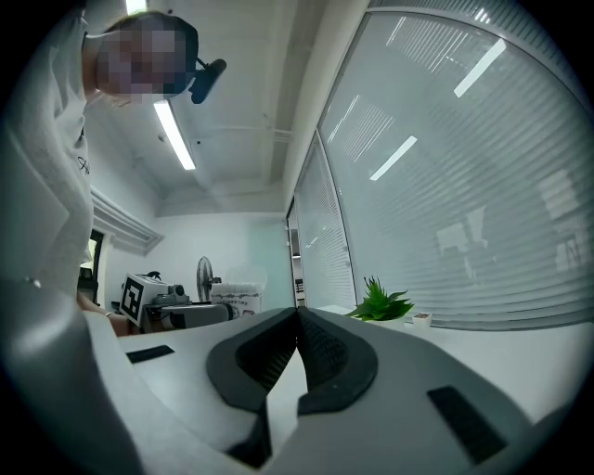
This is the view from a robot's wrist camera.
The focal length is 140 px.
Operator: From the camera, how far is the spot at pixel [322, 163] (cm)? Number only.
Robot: 113.9
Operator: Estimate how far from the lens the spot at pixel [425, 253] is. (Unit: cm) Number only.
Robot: 37.3
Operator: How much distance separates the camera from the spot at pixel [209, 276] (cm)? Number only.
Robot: 176.9
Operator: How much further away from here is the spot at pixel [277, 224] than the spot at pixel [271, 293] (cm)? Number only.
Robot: 39.4
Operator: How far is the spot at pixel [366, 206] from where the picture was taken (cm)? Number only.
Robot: 66.1
